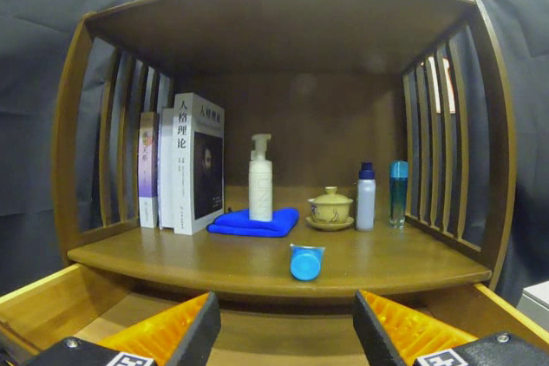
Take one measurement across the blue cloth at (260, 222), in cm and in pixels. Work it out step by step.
Actual size ≈ 15.6 cm
Endpoints: (209, 225), (296, 221)
Size in the image = √((296 - 209)² + (225 - 221)²) = 87 px
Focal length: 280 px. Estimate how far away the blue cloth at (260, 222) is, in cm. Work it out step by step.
Depth = focal length × actual size / size in the image = 280 × 15.6 / 87 = 50.2 cm
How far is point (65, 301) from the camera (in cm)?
24.1
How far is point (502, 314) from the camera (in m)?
0.19
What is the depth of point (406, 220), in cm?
54.2
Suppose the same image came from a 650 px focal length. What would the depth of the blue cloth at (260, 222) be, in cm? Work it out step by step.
Depth = focal length × actual size / size in the image = 650 × 15.6 / 87 = 116.6 cm
